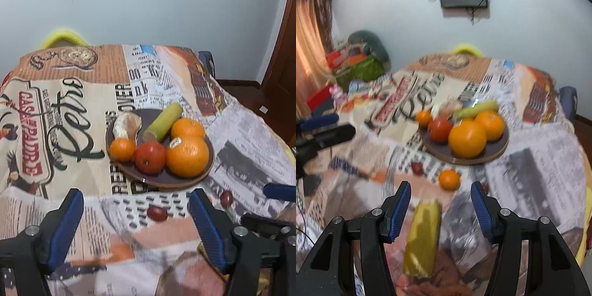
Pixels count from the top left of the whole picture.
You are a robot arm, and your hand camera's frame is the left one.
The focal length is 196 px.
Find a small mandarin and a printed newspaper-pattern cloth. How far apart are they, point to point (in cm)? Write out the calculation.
Small mandarin: at (122, 149), depth ≈ 27.6 cm
Printed newspaper-pattern cloth: at (61, 115), depth ≈ 37.3 cm
Difference across the image ≈ 14.8 cm
Depth difference = 37.3 − 27.6 = 9.7 cm
Straight-line distance = √(difference across the image² + depth difference²) = √(14.8² + 9.7²) = 17.7 cm
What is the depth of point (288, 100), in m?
1.602
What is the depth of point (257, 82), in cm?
198.6
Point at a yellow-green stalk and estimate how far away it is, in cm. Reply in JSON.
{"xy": [164, 125], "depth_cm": 34.4}
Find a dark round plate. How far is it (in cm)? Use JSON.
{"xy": [207, 173], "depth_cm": 31.4}
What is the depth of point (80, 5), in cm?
101.5
